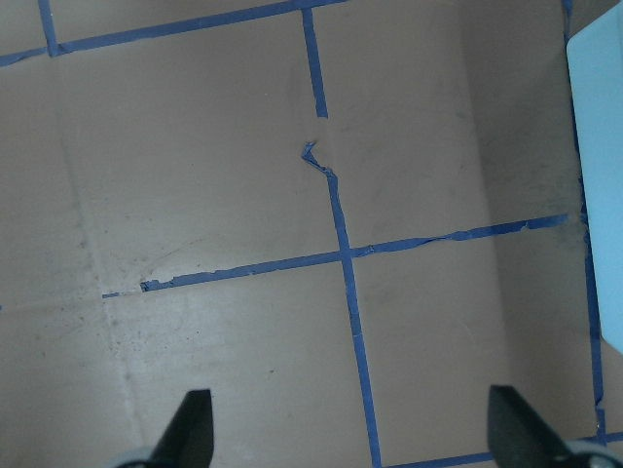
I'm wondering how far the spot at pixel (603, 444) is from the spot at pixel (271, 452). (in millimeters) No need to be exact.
354

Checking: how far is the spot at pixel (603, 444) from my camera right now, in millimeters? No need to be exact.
474

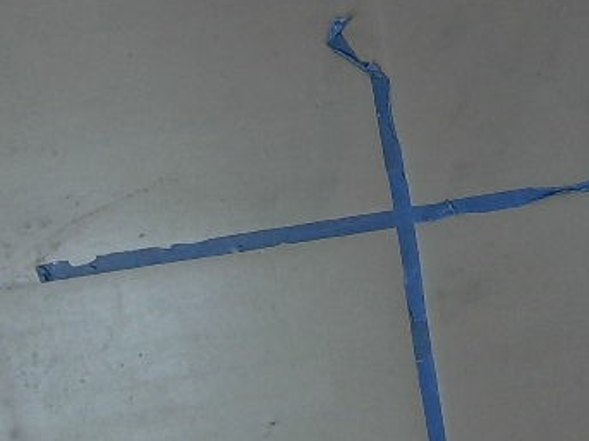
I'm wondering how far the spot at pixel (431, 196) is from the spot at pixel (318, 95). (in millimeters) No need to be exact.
85

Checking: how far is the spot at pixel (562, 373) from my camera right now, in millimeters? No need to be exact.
453

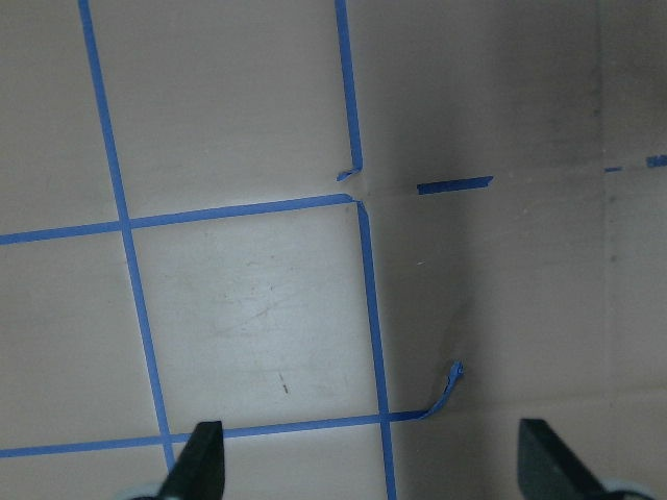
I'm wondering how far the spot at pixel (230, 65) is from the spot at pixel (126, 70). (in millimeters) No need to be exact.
102

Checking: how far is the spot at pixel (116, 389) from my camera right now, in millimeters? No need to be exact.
523

